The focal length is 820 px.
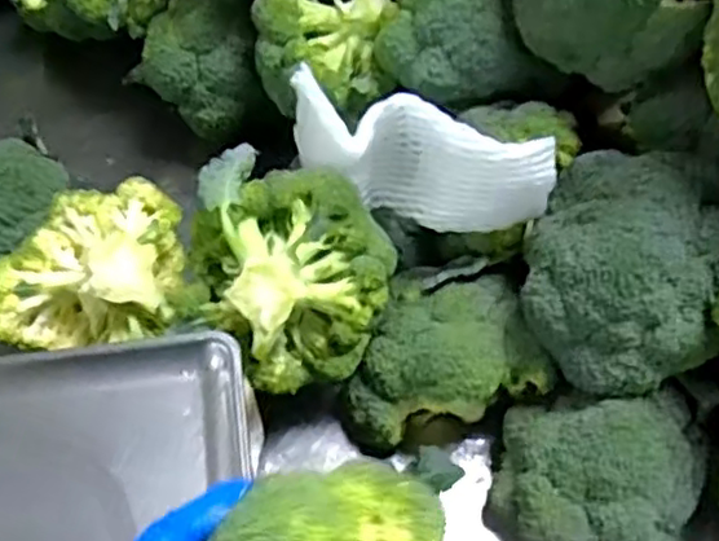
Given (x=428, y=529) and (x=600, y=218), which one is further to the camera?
(x=600, y=218)

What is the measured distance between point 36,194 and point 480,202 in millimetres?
321

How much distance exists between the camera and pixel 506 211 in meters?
0.480

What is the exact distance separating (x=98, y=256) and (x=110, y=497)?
0.504 feet

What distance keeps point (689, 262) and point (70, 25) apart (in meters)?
0.597

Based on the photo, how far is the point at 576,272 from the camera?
440 millimetres

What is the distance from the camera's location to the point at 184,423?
1.454 ft

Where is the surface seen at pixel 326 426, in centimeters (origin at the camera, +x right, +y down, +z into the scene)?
(-2.3, 10.7, 56.2)

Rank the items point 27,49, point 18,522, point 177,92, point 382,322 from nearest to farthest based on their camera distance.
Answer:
point 18,522, point 382,322, point 177,92, point 27,49

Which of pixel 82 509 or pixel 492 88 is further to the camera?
pixel 492 88

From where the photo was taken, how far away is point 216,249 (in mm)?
511

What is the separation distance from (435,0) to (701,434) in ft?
1.030

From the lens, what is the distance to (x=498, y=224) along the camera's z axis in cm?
48.9

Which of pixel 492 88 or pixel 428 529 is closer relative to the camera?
pixel 428 529

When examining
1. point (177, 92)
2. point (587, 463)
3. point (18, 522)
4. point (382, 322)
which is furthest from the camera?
point (177, 92)

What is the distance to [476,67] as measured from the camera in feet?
1.760

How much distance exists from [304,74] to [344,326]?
0.157 meters

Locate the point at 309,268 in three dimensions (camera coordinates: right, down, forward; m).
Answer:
(-0.030, -0.001, 0.492)

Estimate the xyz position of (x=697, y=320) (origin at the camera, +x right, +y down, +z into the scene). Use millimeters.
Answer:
(182, 27, 441)

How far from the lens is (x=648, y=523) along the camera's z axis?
1.501 feet

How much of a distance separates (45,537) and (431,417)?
0.249 meters

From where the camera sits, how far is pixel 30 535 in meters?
0.412

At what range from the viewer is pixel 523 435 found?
0.485m
